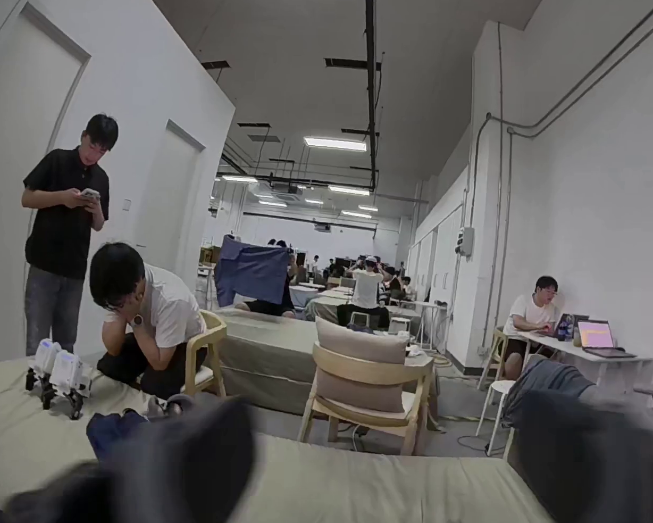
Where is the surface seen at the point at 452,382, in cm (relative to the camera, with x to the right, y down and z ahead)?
(133.0, 134.1, 292.4)

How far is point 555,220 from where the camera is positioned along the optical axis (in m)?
2.568

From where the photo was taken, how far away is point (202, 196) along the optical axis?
3687mm

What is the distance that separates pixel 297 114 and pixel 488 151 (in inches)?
240.68

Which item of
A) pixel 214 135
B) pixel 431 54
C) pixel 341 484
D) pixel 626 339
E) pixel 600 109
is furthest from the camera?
pixel 431 54

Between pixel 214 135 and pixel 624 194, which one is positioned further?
pixel 214 135

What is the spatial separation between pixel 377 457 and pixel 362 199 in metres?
7.417

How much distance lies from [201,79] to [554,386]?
13.115 feet

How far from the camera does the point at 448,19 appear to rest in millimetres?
3623

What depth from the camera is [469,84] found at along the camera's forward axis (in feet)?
16.706

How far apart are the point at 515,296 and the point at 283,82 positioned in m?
6.701

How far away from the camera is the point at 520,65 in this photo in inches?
126.97

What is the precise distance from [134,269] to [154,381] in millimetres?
465

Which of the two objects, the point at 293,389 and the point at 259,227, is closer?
the point at 293,389

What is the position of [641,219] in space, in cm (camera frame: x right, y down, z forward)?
(215.2, -29.9, 128.8)

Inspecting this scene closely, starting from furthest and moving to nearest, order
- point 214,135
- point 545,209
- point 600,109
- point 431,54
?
point 431,54
point 214,135
point 545,209
point 600,109

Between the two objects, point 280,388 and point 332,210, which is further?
point 332,210

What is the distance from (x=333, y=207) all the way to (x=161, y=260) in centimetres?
540.6

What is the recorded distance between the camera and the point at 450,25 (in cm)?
374.3

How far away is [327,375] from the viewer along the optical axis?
130.7 cm

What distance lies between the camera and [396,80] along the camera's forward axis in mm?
5666

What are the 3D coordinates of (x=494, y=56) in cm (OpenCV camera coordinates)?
(235.1, -311.3, 333.0)

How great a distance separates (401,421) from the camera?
1.202m
